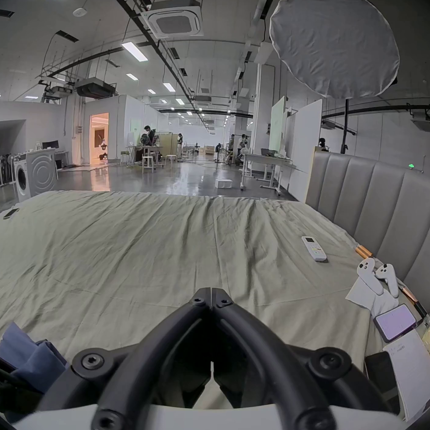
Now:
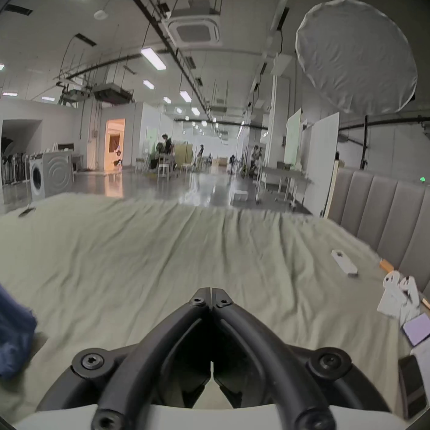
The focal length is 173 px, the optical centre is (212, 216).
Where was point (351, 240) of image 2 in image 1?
[326, 225]
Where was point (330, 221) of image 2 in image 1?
[307, 206]
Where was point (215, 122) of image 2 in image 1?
[200, 111]
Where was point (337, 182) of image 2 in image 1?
[314, 166]
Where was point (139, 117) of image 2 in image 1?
[123, 110]
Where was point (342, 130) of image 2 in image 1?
[328, 117]
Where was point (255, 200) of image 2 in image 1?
[240, 187]
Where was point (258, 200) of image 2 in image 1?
[242, 188]
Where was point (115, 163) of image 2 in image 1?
[101, 157]
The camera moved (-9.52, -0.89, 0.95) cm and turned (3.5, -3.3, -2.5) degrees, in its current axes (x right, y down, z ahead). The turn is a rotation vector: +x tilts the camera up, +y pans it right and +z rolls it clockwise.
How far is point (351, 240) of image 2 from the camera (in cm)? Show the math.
In image 1: (326, 225)
Lens distortion: too large to triangulate
Estimated depth ≈ 65.2 cm
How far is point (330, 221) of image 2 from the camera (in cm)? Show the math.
In image 1: (307, 206)
Lens distortion: too large to triangulate
Estimated depth ≈ 90.8 cm
